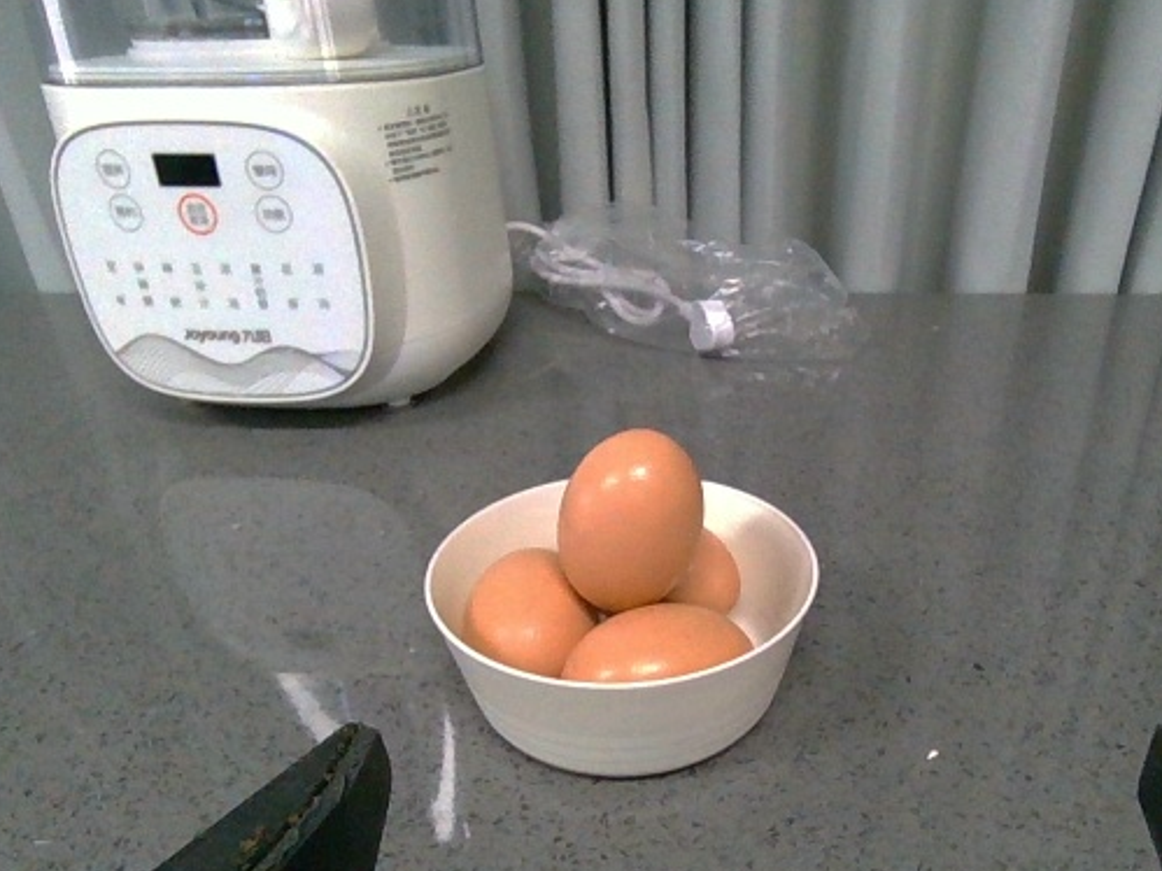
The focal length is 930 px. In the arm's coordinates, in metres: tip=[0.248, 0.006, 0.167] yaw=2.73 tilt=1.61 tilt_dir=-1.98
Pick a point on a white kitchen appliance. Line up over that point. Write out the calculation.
White kitchen appliance: pixel (278, 208)
Where the gripper would land: below the picture
Error right in the picture: about -0.184 m
Error up in the picture: about 0.349 m
Picture right, in the arm's axes = (cos(yaw), sin(yaw)) = (cos(2.73), sin(2.73)) = (-0.916, 0.400)
Picture up, in the arm's axes = (-sin(yaw), cos(yaw)) = (-0.400, -0.916)
Move = error right * picture right + error up * picture up = -0.184 * (-0.916, 0.400) + 0.349 * (-0.400, -0.916) = (0.029, -0.393) m
New position = tip + move = (0.248, 0.006) + (0.029, -0.393) = (0.277, -0.387) m
Length of the move = sqrt(0.029^2 + (-0.393)^2) = 0.394 m
Lined up before the move (within 0.02 m)? 0.394 >= 0.02, so no
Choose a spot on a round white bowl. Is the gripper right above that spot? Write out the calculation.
Round white bowl: pixel (622, 709)
Where the gripper would land: below the picture
Error right in the picture: about -0.024 m
Error up in the picture: about 0.110 m
Picture right, in the arm's axes = (cos(yaw), sin(yaw)) = (cos(2.73), sin(2.73)) = (-0.916, 0.400)
Picture up, in the arm's axes = (-sin(yaw), cos(yaw)) = (-0.400, -0.916)
Move = error right * picture right + error up * picture up = -0.024 * (-0.916, 0.400) + 0.110 * (-0.400, -0.916) = (-0.022, -0.110) m
New position = tip + move = (0.248, 0.006) + (-0.022, -0.110) = (0.226, -0.104) m
Length of the move = sqrt((-0.022)^2 + (-0.110)^2) = 0.112 m
Lined up (within 0.02 m)? 0.112 >= 0.02, so no
